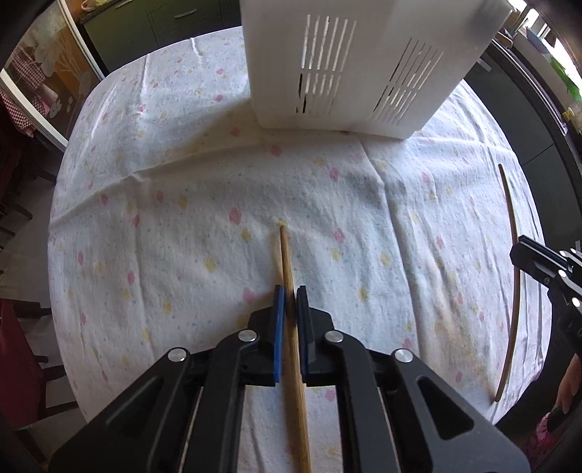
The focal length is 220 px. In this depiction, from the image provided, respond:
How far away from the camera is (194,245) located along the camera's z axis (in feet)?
0.434

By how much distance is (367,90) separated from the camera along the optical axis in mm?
110

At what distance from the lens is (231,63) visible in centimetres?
17.7

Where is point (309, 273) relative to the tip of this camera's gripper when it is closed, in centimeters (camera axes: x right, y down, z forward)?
(1.2, -1.4, 0.2)

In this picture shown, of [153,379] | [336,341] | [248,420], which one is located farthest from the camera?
[248,420]

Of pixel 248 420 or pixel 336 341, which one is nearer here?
pixel 336 341

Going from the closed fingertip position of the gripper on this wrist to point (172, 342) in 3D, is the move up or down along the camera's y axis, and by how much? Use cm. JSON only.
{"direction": "down", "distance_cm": 3.1}

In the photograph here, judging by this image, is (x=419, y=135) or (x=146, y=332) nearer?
(x=146, y=332)

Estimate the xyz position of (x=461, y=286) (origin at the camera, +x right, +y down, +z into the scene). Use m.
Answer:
(0.135, 0.037, 0.135)

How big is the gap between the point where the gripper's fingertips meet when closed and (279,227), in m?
0.043

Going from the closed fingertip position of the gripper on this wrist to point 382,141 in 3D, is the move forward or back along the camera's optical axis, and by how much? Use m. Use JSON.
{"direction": "forward", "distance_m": 0.028}

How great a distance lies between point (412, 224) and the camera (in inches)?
5.61

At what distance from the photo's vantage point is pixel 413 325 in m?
0.127

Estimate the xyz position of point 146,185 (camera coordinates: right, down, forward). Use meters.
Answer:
(-0.106, -0.039, 0.139)

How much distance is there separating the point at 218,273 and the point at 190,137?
0.353 feet

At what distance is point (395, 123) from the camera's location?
0.459 feet

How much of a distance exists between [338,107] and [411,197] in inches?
3.25

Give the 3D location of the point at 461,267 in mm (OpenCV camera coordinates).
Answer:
(137, 23, 138)

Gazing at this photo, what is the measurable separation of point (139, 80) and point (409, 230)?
32.2 centimetres

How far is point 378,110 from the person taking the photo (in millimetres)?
128

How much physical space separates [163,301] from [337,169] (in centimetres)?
14.5

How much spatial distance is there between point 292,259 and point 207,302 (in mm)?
58

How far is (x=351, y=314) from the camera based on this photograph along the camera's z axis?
0.128m

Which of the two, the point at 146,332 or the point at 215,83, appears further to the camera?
the point at 215,83

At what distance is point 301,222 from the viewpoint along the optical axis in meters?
0.139

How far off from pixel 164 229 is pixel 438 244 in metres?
0.195

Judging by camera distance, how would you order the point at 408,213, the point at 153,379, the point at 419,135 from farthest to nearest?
1. the point at 419,135
2. the point at 408,213
3. the point at 153,379
